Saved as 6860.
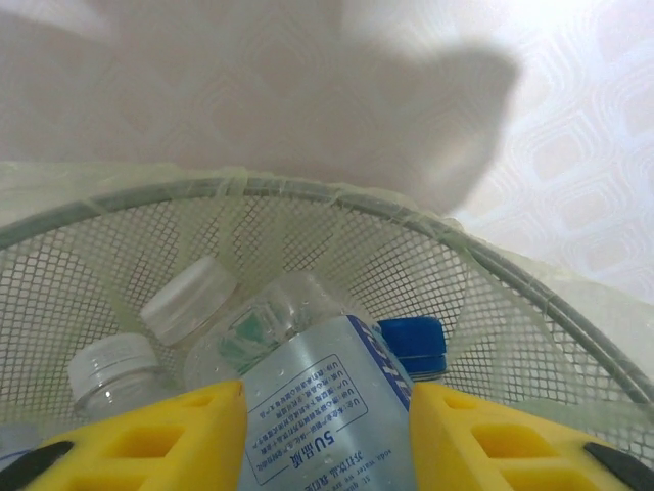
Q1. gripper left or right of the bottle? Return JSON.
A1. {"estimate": "right"}

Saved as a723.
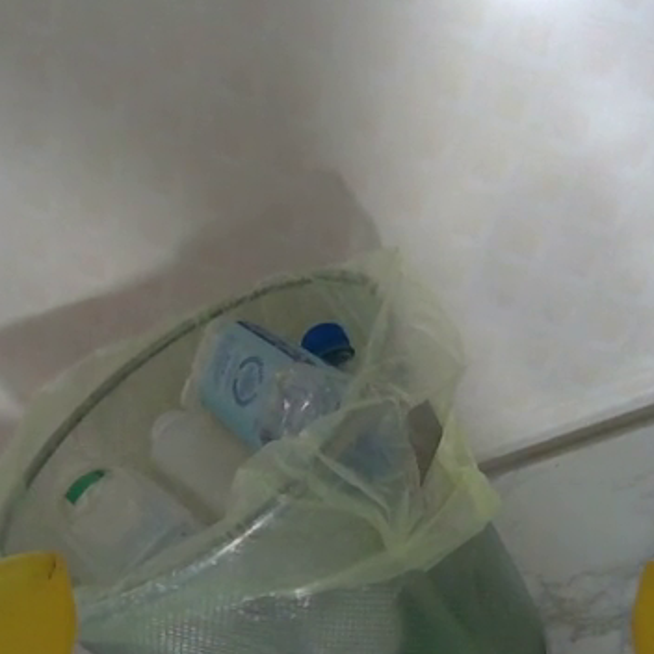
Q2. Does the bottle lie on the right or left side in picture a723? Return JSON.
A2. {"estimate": "left"}

